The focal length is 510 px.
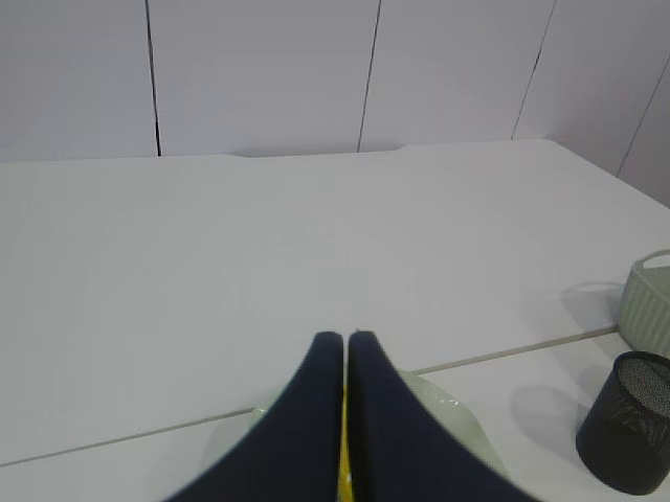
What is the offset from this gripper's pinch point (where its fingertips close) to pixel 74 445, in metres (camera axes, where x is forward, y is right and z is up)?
(0.341, -0.235, -0.156)

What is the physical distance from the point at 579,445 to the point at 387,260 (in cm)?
34.0

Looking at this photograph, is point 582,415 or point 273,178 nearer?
point 582,415

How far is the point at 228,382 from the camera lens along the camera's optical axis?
1.767ft

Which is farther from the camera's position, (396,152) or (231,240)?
(396,152)

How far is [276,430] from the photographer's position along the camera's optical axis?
77 mm

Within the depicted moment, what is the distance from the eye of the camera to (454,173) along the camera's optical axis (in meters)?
1.050

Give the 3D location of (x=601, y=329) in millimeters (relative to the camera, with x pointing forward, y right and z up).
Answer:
(679, 346, -125)

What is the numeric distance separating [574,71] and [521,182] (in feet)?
1.150

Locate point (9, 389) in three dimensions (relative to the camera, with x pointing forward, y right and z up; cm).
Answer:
(50.2, -31.6, -15.0)

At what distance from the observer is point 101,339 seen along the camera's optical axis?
570 millimetres

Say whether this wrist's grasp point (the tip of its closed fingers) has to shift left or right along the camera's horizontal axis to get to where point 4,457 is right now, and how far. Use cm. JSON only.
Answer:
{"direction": "left", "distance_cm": 28.8}

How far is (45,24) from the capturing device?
30.70 inches

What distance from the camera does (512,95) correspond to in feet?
3.818

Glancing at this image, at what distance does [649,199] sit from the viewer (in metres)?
1.038

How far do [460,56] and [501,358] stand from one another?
68.1 centimetres

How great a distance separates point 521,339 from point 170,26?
714 millimetres

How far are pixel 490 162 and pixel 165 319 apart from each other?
0.775 m

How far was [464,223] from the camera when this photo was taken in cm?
87.8

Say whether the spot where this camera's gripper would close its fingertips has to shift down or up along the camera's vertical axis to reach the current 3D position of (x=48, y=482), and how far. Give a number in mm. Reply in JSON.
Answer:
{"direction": "down", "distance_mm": 175}

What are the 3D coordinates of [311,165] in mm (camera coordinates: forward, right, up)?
(1009, -50, 135)

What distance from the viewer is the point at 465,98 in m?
1.123

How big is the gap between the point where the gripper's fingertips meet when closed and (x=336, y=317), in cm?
52.5

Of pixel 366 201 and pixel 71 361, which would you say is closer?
pixel 71 361

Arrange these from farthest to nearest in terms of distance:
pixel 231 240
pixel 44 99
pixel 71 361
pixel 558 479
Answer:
pixel 44 99
pixel 231 240
pixel 71 361
pixel 558 479

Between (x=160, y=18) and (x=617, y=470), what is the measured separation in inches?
33.70

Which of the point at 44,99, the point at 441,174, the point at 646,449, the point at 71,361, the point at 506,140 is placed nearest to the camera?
the point at 646,449
